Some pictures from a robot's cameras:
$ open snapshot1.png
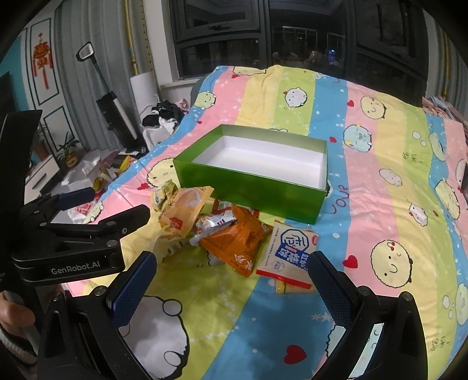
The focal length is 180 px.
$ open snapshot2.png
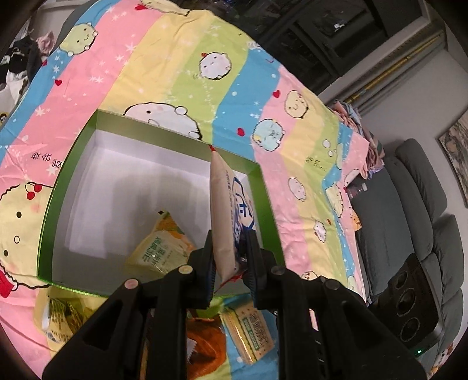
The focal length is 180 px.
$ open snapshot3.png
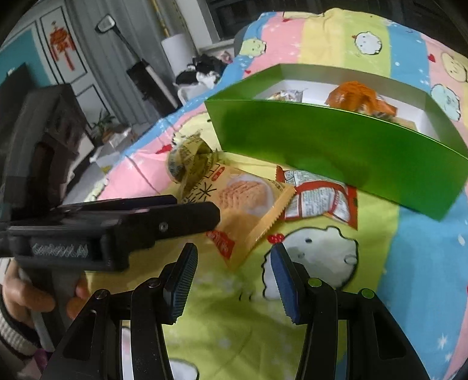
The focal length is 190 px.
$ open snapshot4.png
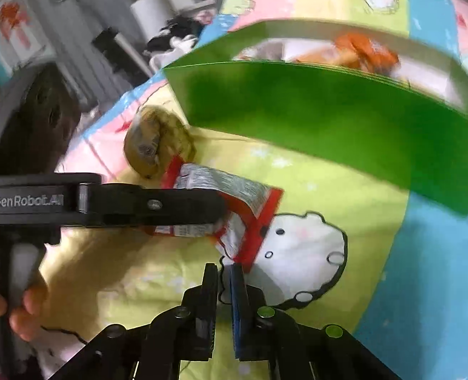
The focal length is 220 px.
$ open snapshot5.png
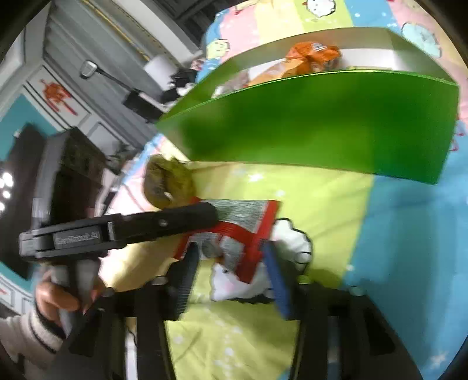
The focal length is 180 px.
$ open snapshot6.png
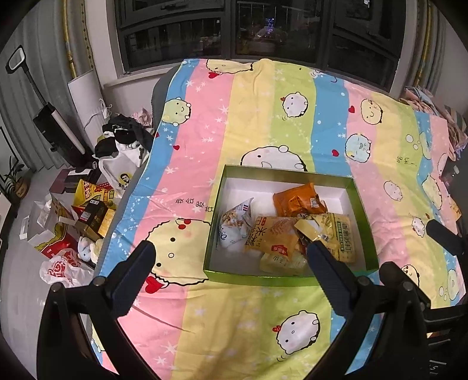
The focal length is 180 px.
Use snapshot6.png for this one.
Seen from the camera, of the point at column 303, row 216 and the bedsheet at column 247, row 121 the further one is the bedsheet at column 247, row 121.
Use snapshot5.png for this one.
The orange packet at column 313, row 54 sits 13.2 cm from the camera.
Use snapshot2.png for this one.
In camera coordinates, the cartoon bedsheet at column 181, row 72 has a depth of 30.7 cm.
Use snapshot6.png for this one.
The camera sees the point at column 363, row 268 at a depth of 23.2 cm.
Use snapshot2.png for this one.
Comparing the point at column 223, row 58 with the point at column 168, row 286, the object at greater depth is the point at column 223, row 58.
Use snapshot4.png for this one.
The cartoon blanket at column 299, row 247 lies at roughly 12.2 cm from the camera.
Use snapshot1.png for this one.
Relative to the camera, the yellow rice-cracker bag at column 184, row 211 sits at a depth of 24.8 cm.
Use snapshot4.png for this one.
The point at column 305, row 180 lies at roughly 15.2 cm from the camera.
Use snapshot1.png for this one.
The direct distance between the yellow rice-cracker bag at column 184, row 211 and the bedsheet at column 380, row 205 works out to 38.4 cm.
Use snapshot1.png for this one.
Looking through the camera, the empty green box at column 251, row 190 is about 28.2 cm away.
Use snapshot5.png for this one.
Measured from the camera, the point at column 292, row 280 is 7.5 cm away.
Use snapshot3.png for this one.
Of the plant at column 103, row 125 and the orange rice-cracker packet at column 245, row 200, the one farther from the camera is the plant.
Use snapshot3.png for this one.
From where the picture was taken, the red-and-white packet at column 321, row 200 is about 13.8 cm away.
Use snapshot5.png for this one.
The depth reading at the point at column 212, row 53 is 40.6 cm.
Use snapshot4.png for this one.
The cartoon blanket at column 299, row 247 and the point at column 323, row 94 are 9.1 cm apart.
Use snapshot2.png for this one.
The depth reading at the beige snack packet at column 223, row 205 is 9.8 cm.
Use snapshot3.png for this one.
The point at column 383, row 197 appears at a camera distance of 13.0 cm.
